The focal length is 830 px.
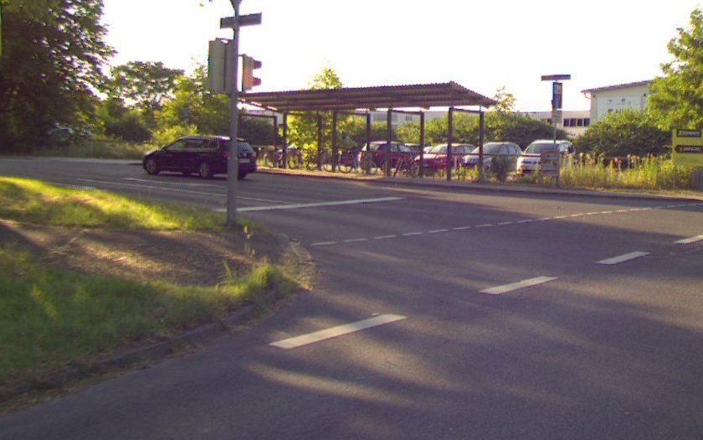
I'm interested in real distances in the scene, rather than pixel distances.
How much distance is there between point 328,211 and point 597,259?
7.95 meters

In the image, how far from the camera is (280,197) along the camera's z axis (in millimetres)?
21267

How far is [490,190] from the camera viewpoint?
2515 cm

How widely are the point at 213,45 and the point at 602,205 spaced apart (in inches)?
424

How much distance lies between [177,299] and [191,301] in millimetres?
179

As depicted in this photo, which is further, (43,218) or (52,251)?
(43,218)

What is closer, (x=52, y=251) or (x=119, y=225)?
(x=52, y=251)

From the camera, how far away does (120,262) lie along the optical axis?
9869mm

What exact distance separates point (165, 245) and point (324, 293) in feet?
11.2

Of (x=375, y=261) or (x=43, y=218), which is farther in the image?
(x=43, y=218)

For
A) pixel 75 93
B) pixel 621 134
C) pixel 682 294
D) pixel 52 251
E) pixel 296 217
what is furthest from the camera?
pixel 75 93

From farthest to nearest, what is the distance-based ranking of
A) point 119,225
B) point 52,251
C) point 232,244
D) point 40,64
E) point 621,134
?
1. point 40,64
2. point 621,134
3. point 119,225
4. point 232,244
5. point 52,251

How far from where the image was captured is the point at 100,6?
55.0 meters

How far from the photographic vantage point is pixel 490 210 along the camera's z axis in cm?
1860

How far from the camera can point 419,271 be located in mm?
10340

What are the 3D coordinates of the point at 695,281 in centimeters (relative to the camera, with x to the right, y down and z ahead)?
(399, 69, 931)

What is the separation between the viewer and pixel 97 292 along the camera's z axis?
7.64 m

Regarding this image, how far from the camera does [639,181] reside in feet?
91.7

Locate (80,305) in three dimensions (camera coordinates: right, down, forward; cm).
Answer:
(-213, 64, 698)

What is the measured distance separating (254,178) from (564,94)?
35.5 ft

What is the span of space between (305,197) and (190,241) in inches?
380

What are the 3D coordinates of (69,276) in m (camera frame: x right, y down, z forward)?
(-2.73, 0.52, 8.60)

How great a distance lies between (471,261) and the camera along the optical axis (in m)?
11.2
